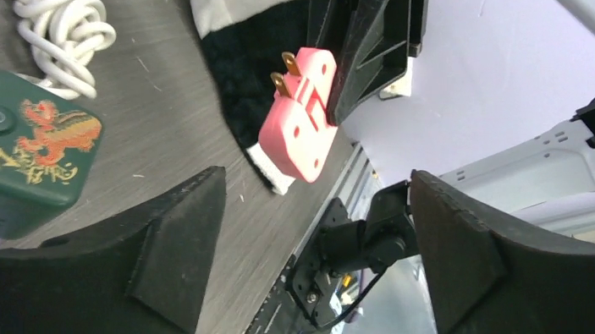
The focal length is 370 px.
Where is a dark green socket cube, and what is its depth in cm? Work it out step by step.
Pixel: (32, 134)
Endpoints: (33, 84), (33, 229)
Apparent size = 229 - 84 = 145 px
True size ≈ 6.9 cm
Distance from the camera = focal length * true size / apparent size = 370 * 6.9 / 145 = 17.6 cm
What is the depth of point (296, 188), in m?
0.507
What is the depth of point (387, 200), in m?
0.450
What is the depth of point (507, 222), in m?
0.090
